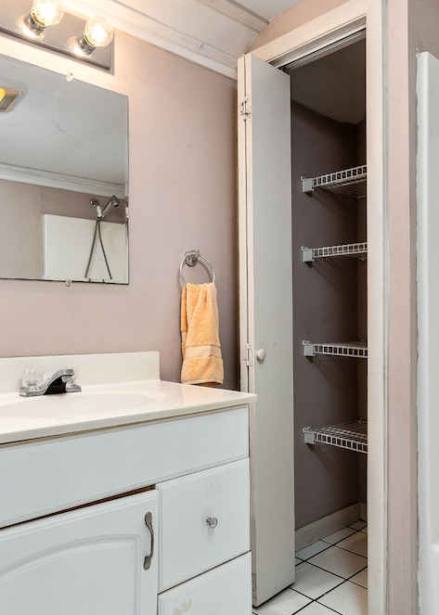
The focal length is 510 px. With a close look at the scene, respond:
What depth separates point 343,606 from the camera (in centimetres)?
181

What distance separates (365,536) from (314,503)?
0.32 metres

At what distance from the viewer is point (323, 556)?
223 centimetres

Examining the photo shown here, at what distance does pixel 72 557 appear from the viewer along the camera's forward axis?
1040 mm

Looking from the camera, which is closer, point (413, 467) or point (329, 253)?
point (413, 467)

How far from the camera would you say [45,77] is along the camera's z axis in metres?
1.58

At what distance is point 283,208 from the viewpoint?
2.00 m

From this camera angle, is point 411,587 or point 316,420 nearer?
point 411,587

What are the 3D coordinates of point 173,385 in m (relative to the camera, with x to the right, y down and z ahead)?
(-0.15, 0.26, 1.66)

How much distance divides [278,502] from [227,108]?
1573 millimetres

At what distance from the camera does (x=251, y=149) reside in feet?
6.27

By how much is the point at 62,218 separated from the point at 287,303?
2.96 feet

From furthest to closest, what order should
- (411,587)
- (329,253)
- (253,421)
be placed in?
(329,253), (253,421), (411,587)

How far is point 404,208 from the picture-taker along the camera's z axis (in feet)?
5.15

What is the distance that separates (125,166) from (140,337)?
58 cm

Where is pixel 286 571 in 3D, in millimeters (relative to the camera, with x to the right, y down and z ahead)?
(266, 1053, 1937)

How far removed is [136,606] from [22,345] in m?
0.79

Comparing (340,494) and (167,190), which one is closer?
(167,190)

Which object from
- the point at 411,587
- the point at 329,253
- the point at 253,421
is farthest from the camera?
the point at 329,253

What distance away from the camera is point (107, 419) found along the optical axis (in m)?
1.08

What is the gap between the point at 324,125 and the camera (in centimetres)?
256

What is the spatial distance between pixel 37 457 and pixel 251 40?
1798 mm

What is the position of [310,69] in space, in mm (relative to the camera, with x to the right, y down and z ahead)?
(394, -1024, 2250)
